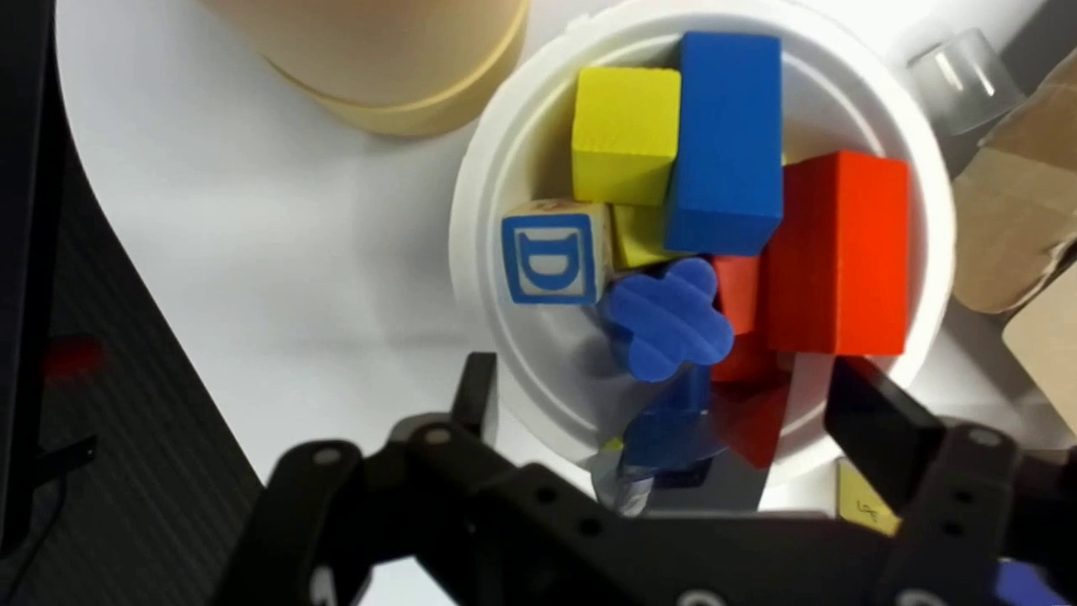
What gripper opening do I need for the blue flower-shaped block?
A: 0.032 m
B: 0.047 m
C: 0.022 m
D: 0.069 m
A
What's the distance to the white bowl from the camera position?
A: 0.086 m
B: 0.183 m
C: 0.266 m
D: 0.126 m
B
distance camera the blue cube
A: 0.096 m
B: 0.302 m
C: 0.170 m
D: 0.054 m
C
